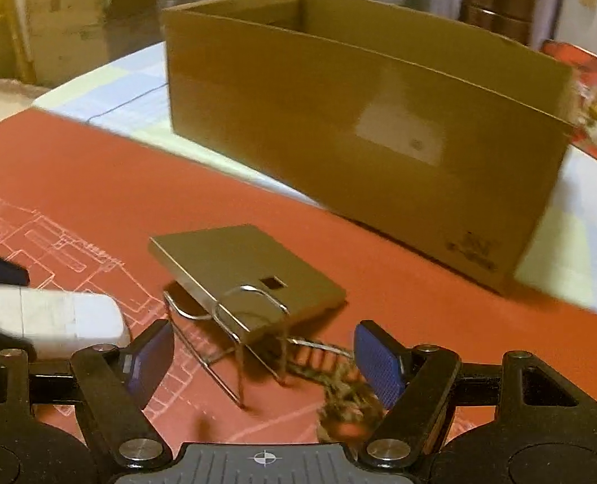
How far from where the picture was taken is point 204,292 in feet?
0.660

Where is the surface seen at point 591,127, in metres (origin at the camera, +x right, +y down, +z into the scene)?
(0.396, -0.148, 0.452)

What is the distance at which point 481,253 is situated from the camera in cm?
26.2

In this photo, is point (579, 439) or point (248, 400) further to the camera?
point (248, 400)

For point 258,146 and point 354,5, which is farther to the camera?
point 354,5

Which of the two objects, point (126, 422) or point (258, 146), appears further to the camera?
point (258, 146)

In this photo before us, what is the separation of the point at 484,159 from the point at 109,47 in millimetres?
1161

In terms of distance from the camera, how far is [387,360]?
0.108 metres

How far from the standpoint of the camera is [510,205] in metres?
0.232

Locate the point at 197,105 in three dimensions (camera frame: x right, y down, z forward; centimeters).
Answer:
(-8.9, -12.1, 35.3)

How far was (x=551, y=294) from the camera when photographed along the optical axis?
0.892 feet

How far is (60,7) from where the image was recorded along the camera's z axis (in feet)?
3.246

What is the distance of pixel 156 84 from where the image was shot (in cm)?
49.2

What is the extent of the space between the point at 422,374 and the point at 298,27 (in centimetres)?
48.4

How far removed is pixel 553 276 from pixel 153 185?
32.9cm

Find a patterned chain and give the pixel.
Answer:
(345,401)

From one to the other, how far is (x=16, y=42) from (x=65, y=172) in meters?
1.232

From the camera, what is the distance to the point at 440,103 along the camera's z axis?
0.226 m
